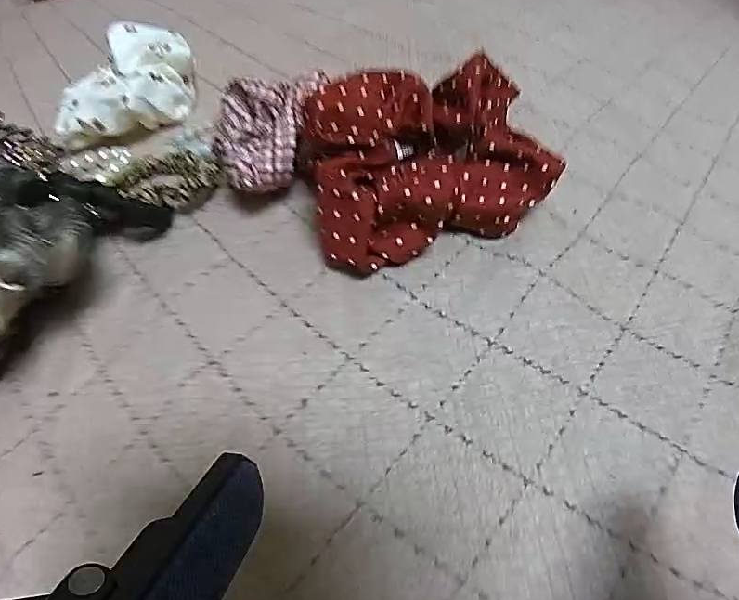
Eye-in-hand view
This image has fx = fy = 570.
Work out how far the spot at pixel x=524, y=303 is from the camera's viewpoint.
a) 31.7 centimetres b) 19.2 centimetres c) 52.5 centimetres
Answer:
b
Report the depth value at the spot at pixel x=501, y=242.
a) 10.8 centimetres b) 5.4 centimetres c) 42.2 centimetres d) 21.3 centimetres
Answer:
d
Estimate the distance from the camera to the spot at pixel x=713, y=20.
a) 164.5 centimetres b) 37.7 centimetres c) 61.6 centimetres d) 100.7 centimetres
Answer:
b
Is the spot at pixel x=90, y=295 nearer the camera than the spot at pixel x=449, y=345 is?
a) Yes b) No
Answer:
b
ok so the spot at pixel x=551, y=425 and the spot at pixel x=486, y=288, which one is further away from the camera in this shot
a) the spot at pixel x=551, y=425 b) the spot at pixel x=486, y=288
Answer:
b
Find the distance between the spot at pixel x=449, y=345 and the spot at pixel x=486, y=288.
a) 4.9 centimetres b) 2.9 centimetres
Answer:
b
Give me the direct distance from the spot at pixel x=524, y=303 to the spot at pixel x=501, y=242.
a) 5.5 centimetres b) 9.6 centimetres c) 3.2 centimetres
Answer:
c
